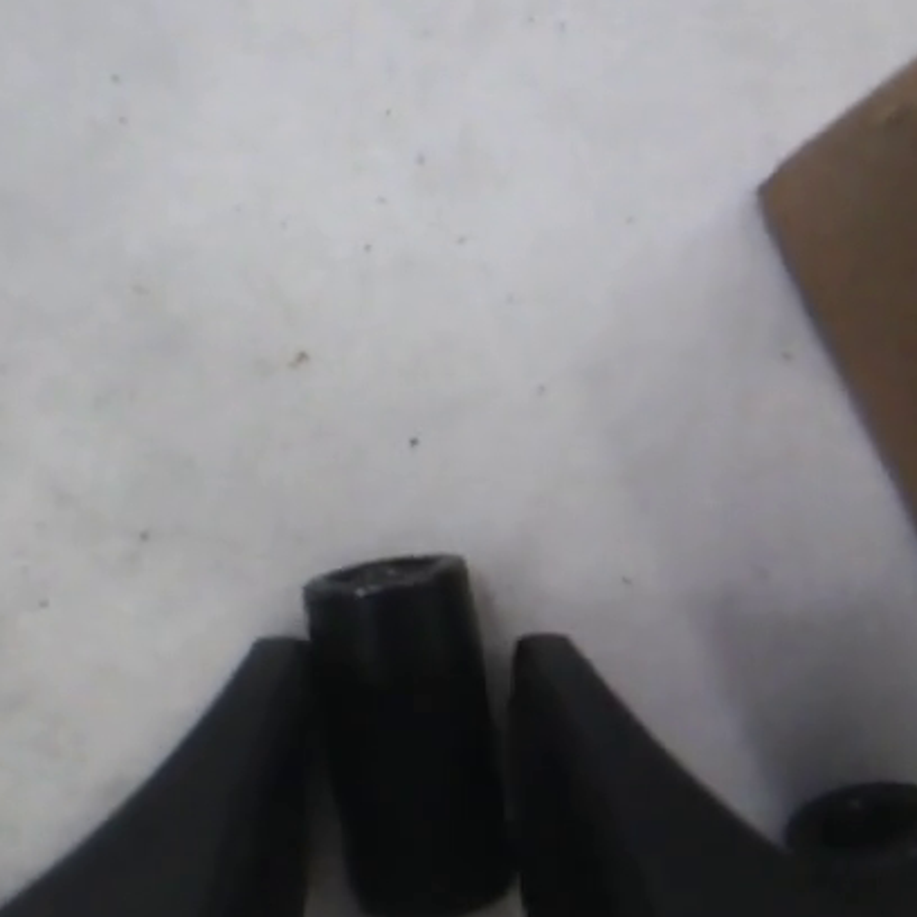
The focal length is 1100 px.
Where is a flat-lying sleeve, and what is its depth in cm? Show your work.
Location: (403, 785)
Endpoints: (324, 755), (494, 726)
Size in the image = sqrt((494 - 324)^2 + (755 - 726)^2) = 172 px
Actual size ≈ 1.8 cm
Depth = focal length * actual size / size in the image = 1100 * 1.8 / 172 = 11.5 cm
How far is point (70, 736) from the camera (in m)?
0.122
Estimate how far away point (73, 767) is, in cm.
12.2
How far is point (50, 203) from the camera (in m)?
0.122
